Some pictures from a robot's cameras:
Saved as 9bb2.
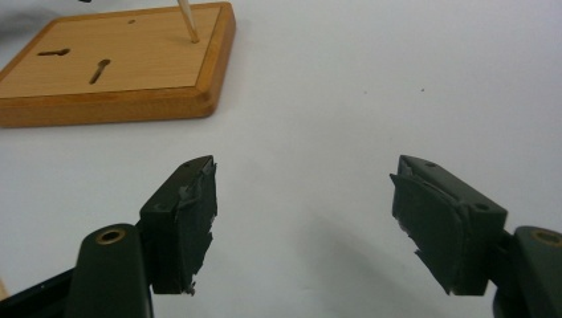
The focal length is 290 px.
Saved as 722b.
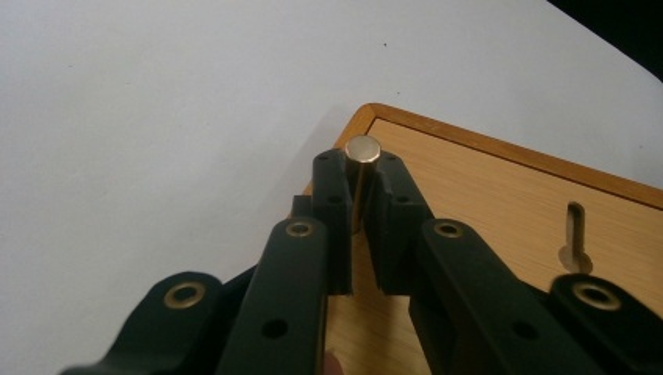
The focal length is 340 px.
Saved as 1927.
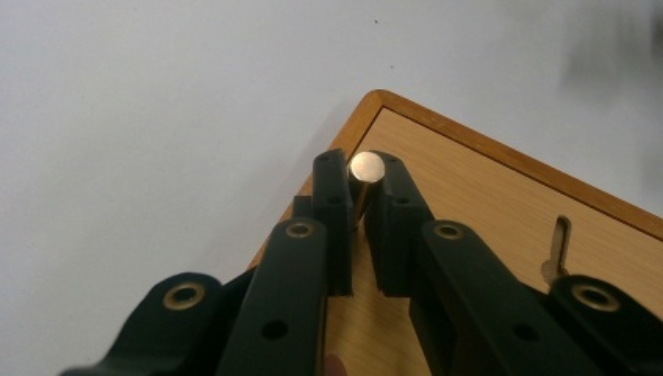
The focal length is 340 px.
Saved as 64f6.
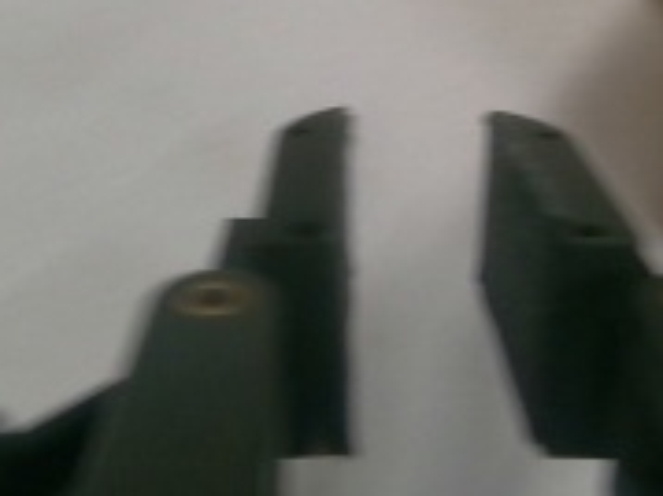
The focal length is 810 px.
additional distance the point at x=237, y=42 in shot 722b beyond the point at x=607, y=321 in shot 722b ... 11 cm
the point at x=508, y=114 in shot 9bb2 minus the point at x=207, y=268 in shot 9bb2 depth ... 3 cm
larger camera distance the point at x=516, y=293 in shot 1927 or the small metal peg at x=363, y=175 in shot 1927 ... The small metal peg at x=363, y=175 in shot 1927
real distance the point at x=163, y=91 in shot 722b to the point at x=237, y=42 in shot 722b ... 5 cm
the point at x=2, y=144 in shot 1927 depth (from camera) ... 14 cm
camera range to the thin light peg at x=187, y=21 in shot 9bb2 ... 21 cm
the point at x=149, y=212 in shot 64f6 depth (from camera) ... 14 cm
